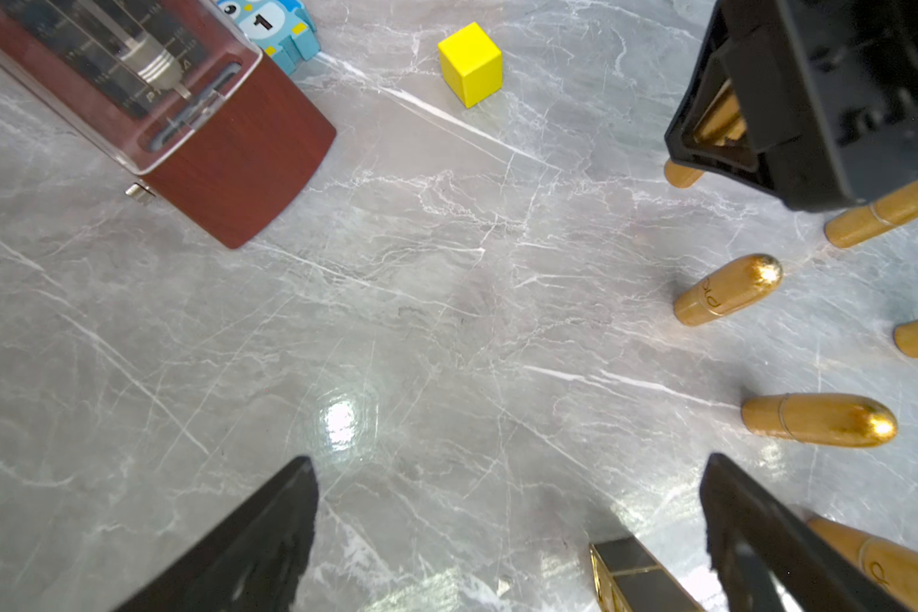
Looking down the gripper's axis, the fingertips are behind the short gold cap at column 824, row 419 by 0.047 m.
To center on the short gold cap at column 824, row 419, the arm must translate right.
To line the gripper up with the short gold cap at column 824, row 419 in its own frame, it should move 0.121 m to the right and 0.036 m down.
